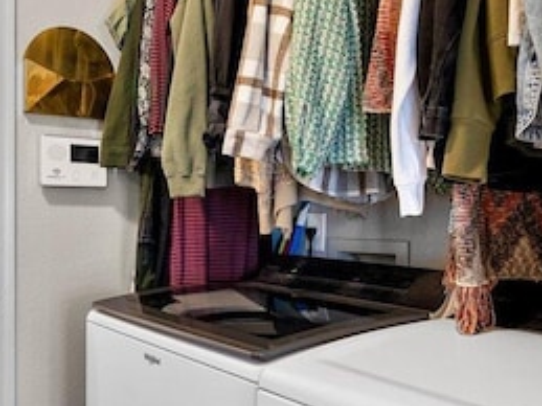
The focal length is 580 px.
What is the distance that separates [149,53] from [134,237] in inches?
25.2

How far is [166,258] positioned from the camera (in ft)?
5.94

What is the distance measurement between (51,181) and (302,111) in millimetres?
906

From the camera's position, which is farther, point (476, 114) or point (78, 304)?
point (78, 304)

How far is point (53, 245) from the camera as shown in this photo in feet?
5.80

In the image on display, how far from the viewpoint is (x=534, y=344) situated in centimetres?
110

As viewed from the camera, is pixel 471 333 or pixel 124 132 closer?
pixel 471 333

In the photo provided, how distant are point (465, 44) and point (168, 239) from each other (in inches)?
42.7

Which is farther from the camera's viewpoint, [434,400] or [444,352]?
[444,352]

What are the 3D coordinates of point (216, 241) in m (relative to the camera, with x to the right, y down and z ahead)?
(-0.18, 0.12, 1.78)

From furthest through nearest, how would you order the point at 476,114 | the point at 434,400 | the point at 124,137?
the point at 124,137 > the point at 476,114 > the point at 434,400

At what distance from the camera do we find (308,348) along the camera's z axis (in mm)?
1047

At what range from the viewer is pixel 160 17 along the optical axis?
1.67m

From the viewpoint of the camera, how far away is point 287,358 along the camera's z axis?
3.27 ft

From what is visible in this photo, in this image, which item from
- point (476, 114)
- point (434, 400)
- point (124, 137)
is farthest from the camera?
point (124, 137)

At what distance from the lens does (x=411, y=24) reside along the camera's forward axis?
1.09m

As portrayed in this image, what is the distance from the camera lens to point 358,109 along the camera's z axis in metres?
1.27

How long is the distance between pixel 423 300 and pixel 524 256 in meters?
0.23

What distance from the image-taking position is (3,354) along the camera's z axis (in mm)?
1631

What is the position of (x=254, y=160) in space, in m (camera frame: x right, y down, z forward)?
(-0.05, -0.10, 1.36)

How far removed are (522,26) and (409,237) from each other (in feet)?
2.70

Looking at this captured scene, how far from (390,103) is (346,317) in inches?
18.1

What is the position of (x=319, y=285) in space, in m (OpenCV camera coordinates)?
(0.12, 0.24, 1.67)
